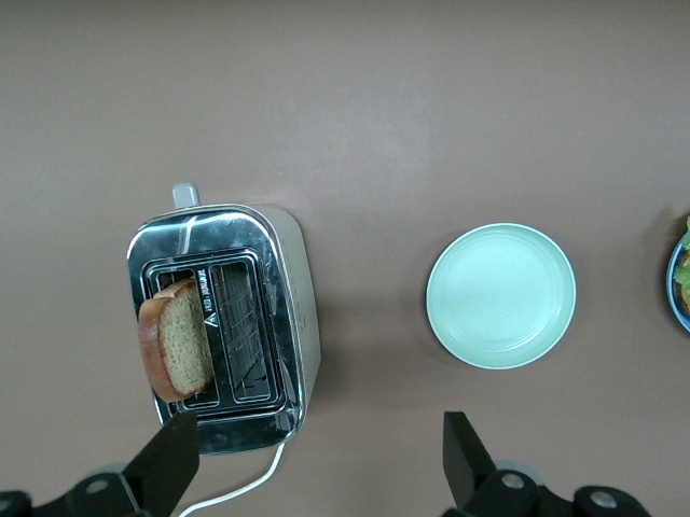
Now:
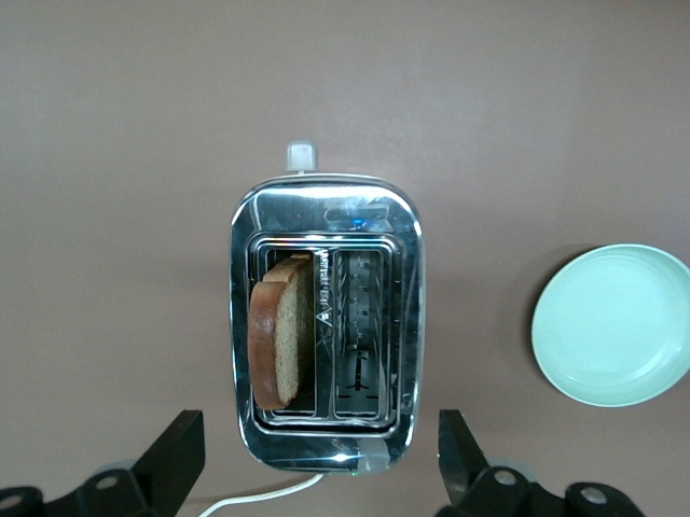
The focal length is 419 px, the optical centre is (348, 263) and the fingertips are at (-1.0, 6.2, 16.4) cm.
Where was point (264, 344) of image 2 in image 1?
[151, 346]
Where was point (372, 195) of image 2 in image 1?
[229, 218]
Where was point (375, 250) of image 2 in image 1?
[241, 261]
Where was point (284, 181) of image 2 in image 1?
[162, 218]
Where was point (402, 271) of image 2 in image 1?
[264, 275]
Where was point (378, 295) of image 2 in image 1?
[252, 297]
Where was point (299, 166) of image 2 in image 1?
[183, 203]
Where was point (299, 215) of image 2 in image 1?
[175, 243]
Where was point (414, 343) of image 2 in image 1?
[287, 331]
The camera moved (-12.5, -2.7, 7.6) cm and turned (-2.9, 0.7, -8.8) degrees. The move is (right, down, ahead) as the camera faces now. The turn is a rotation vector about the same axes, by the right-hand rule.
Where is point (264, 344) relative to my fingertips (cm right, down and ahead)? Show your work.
Same point in image 1: (151, 346)
Lens distortion: small
With the camera's turn undone = (151, 346) rotated by (2.9, -0.7, 8.8) degrees = (137, 293)
Disparity in x = 137 - 264 = -127 px
Pixels from centre = 137 - 348 = -211 px
Depth = (focal length · move right - pixels from centre · move ahead) / disparity = (419 · (-12.5) - (-211) · 7.6) / (-127) = (-5237.5 - (-1603.6)) / (-127) = -3633.9 / (-127) = 28.6 cm
Right of the camera = (x - centre x) · depth / focal length = (264 - 348) · 28.6 / 419 = -5.7 cm
Down from the camera = (y - centre y) · depth / focal length = (344 - 263) · 28.6 / 419 = 5.5 cm
Offset = (right, down, depth) - fingertips = (-5.7, 5.5, 28.6) - (-1.0, 6.2, 16.4) = (-4.7, -0.7, 12.2) cm
Would the fingertips close on that exact spot? no
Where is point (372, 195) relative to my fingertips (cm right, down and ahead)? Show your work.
Same point in image 1: (229, 218)
Lens distortion: small
With the camera's turn undone = (229, 218) rotated by (2.9, -0.7, 8.8) degrees = (233, 178)
Disparity in x = 233 - 372 = -139 px
Pixels from centre = 233 - 348 = -115 px
Depth = (focal length · move right - pixels from centre · move ahead) / disparity = (419 · (-12.5) - (-115) · 7.6) / (-139) = (-5237.5 - (-874)) / (-139) = -4363.5 / (-139) = 31.4 cm
Right of the camera = (x - centre x) · depth / focal length = (372 - 348) · 31.4 / 419 = 1.8 cm
Down from the camera = (y - centre y) · depth / focal length = (195 - 263) · 31.4 / 419 = -5.1 cm
Offset = (right, down, depth) - fingertips = (1.8, -5.1, 31.4) - (-1.0, 6.2, 16.4) = (2.8, -11.3, 15.0) cm
Would the fingertips close on that exact spot? no
